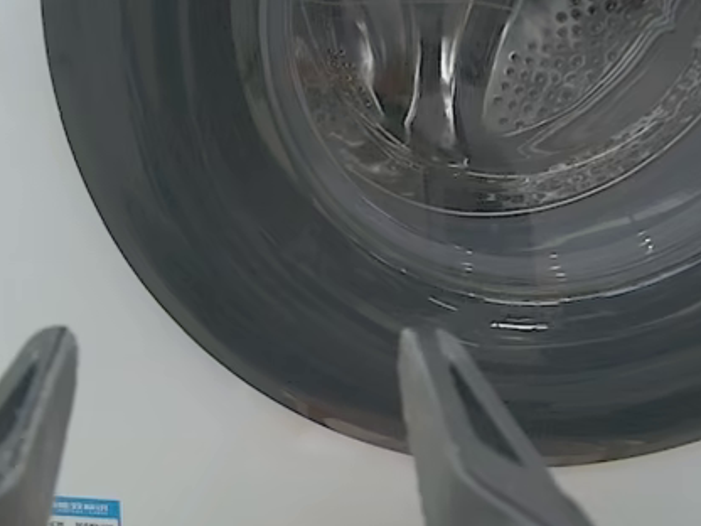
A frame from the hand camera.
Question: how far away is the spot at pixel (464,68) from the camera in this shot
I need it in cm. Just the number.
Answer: 47.2

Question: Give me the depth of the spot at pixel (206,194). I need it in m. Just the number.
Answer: 0.437

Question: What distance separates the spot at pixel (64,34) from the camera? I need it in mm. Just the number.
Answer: 389

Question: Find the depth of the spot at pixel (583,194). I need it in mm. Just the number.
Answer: 500

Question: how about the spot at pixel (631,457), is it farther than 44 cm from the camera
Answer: yes

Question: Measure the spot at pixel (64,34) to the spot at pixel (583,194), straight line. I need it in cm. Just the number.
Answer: 30.1

